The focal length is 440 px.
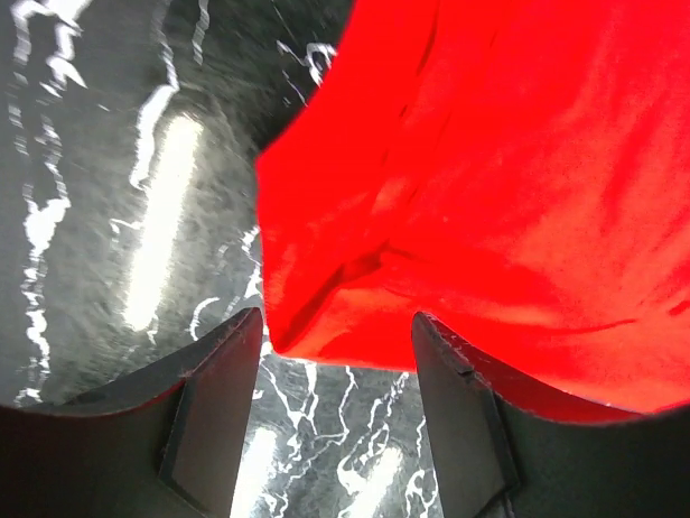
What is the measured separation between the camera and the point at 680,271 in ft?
0.828

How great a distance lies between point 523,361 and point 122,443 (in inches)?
9.70

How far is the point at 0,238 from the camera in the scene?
0.659ft

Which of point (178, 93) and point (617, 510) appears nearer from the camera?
point (617, 510)

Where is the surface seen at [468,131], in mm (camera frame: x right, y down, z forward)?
(60, -62, 212)

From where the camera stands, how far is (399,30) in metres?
0.192

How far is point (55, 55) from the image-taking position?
0.585 ft

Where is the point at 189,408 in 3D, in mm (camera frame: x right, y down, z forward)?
(-29, 28, 82)

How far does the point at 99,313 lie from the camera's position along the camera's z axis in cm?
22.2

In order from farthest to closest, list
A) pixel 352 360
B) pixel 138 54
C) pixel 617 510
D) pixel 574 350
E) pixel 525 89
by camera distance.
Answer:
1. pixel 574 350
2. pixel 352 360
3. pixel 525 89
4. pixel 138 54
5. pixel 617 510

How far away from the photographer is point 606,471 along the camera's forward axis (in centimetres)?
4.9

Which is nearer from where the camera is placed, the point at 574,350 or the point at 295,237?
the point at 295,237

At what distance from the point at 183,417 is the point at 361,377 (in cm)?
19.3

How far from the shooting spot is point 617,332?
0.864 ft

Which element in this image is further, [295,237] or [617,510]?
[295,237]

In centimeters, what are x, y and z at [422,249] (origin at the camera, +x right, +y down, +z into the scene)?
(4.1, -0.5, 23.2)

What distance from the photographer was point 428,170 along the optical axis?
8.53 inches

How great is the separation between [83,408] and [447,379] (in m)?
0.077

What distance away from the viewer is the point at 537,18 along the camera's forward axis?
0.198 meters

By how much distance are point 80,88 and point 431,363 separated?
0.182 meters

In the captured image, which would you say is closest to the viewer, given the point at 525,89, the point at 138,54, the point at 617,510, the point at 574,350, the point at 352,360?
the point at 617,510

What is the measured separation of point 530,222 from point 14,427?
0.235m

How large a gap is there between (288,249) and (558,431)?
0.576 feet
